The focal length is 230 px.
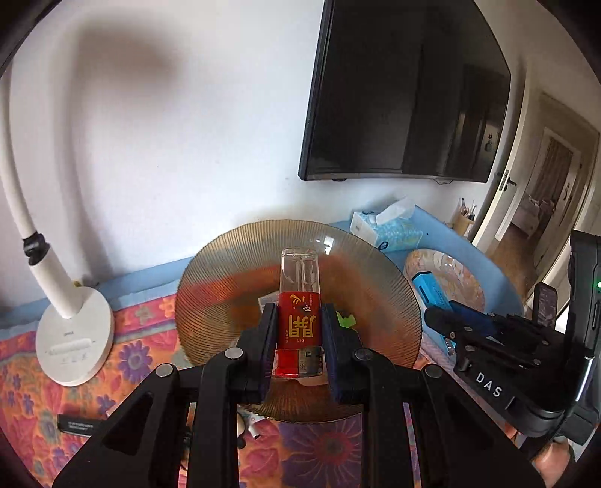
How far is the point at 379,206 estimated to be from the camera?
561 millimetres

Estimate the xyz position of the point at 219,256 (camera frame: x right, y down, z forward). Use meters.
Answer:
(-0.099, 0.007, 0.280)

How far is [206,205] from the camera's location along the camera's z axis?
327mm

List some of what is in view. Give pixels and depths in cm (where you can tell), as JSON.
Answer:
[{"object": "white desk lamp", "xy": [71, 337]}, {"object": "ribbed amber glass bowl", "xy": [210, 285]}, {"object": "black stick", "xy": [80, 426]}, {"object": "blue lighter", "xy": [430, 291], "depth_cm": 17.3}, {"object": "red-and-clear lighter", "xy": [299, 319]}]

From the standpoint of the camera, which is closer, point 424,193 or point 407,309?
point 407,309

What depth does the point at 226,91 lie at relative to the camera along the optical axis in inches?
9.39

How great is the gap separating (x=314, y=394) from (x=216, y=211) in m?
0.29

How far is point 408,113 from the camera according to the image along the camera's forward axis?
0.28 m

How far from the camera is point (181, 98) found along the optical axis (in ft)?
0.70

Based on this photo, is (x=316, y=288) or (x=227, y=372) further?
(x=316, y=288)

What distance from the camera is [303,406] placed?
161mm

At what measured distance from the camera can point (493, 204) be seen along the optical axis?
1.17 metres

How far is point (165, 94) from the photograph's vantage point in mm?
199

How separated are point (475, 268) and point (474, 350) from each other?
0.38 m

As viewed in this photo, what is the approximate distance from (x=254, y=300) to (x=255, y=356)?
0.23 m

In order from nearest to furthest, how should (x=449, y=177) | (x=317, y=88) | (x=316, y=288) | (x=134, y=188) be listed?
(x=316, y=288) → (x=317, y=88) → (x=134, y=188) → (x=449, y=177)

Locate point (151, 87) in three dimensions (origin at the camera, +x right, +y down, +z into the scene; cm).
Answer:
(-17.6, -19.7, 18.2)

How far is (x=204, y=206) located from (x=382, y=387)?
334 millimetres
